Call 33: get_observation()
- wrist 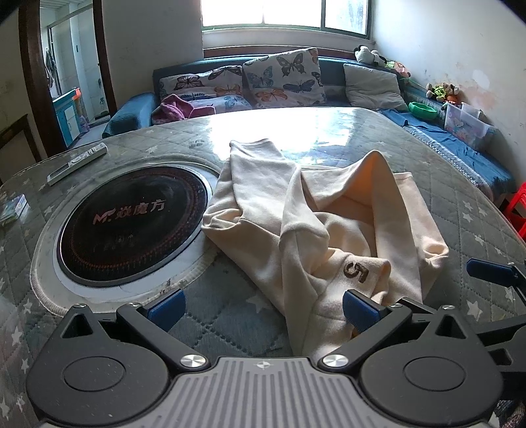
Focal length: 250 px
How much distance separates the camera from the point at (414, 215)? About 27.7 centimeters from the camera.
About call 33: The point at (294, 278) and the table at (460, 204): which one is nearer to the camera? The point at (294, 278) is closer.
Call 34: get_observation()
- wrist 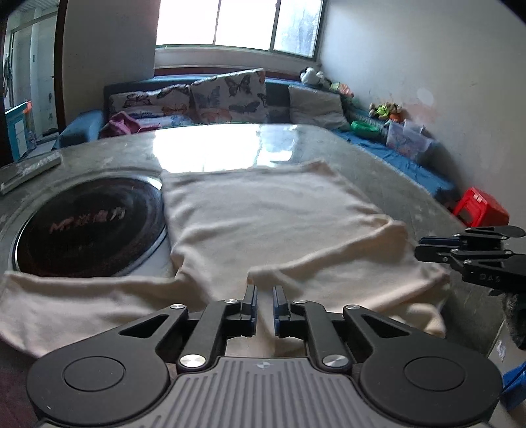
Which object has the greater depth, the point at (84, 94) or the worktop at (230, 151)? My answer is the point at (84, 94).
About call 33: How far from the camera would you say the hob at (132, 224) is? Maybe 28.4 centimeters.
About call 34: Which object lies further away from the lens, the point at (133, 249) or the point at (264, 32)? The point at (264, 32) is the more distant one.
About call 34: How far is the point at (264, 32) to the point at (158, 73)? Just about 146.8 centimeters.
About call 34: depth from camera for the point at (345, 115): Its depth is about 231.6 centimeters.
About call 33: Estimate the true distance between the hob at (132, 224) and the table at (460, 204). That's roughly 50.0 centimeters.
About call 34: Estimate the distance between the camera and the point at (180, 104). Looks like 158.2 centimeters.
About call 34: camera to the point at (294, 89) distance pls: About 198.1 centimeters from the camera.
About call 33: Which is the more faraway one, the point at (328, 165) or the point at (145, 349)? The point at (328, 165) is deeper.
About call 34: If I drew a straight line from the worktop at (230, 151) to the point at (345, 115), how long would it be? Somewhere around 233.5 centimeters.
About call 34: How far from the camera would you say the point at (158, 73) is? Looks like 172.9 centimeters.
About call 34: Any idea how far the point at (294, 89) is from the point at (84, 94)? My estimate is 184.4 centimeters.
